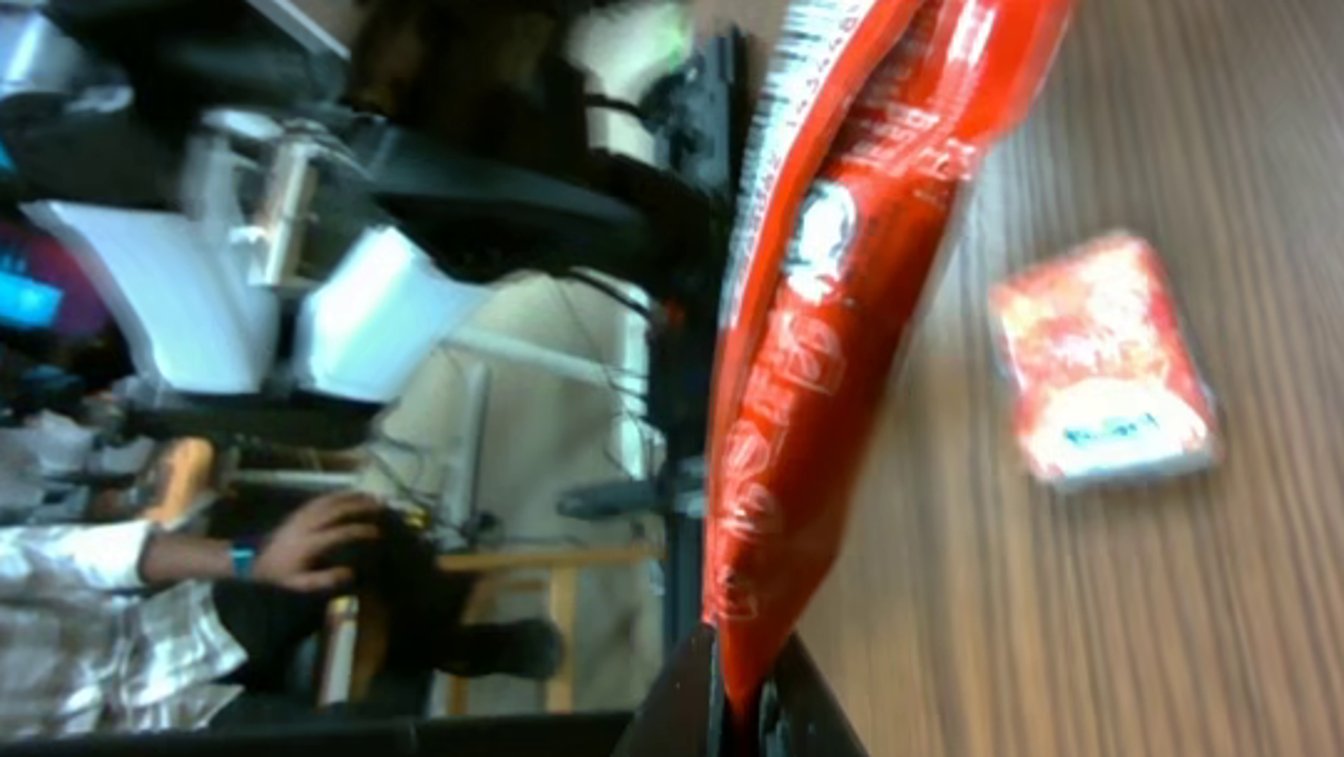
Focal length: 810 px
Could you estimate how far the package @ column 1116, row 402 is from the camera?
24.8 centimetres.
need width of the package @ column 1116, row 402
5.3 centimetres.
Can u tell how long the package @ column 1116, row 402 is
7.8 centimetres.
